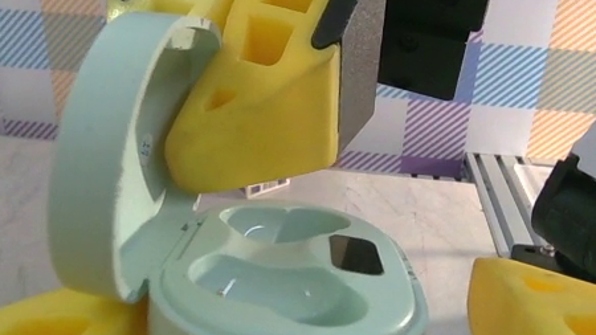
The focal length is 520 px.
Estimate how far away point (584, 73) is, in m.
0.697
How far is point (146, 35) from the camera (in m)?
0.072
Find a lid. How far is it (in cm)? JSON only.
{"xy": [111, 186], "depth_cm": 6.5}
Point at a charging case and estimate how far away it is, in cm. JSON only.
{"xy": [285, 305], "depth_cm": 8.0}
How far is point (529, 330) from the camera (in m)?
0.071
